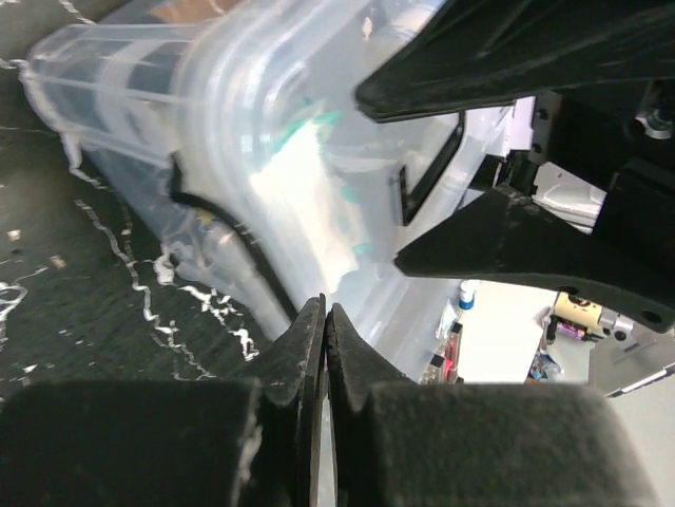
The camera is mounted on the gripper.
Along the camera's viewing axis, pixel (494, 468) is 1.2 inches out.
Measured from the camera, the farther of pixel (331, 326) and pixel (18, 145) is pixel (18, 145).
The scene depth at the black latch at (248, 242) is 4.9 inches.
From where the picture was taken, pixel (239, 204) is about 4.6 inches away.
The distance between the lens and pixel (302, 369) is 3.4 inches.
The estimated depth of pixel (375, 149) from the camera is 6.6 inches.
